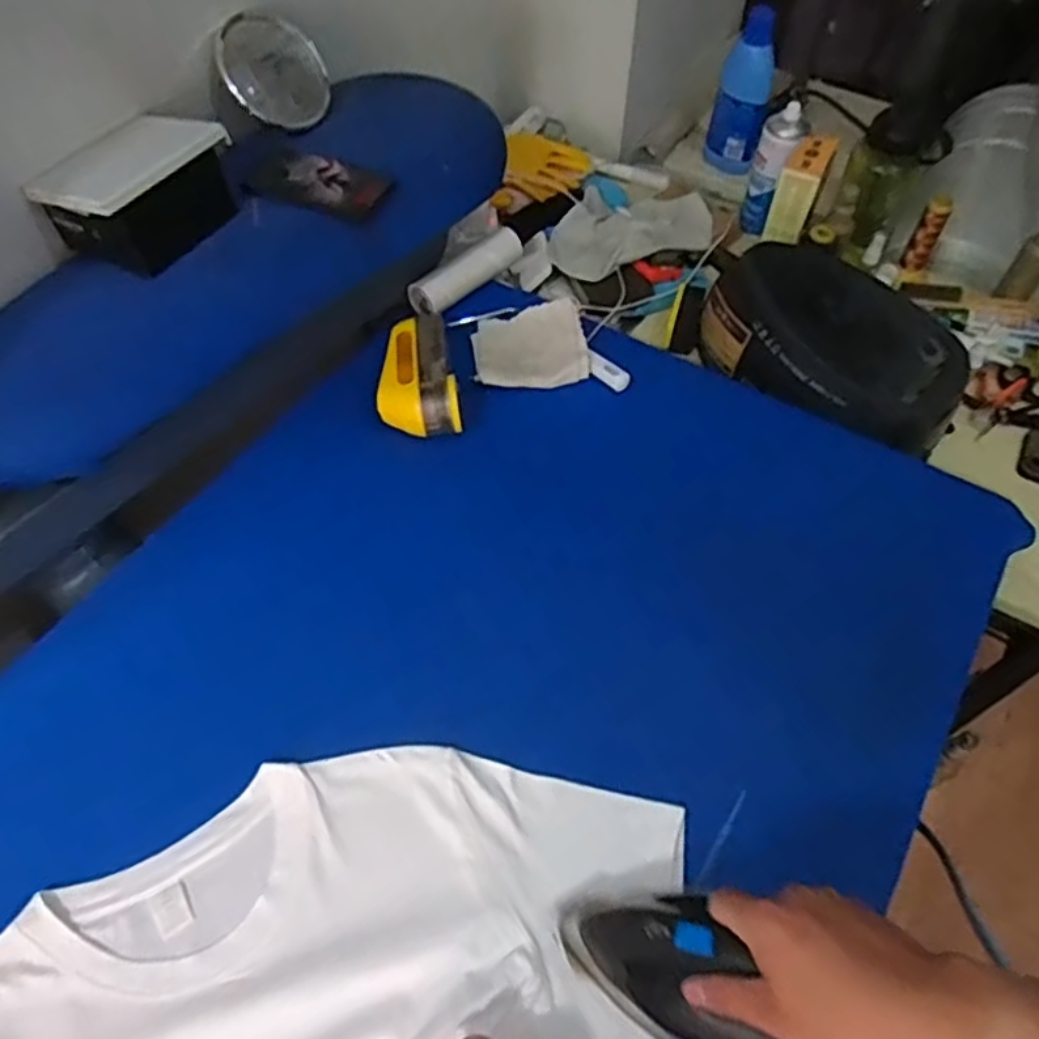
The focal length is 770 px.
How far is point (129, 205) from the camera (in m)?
0.688
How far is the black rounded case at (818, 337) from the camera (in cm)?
95.7
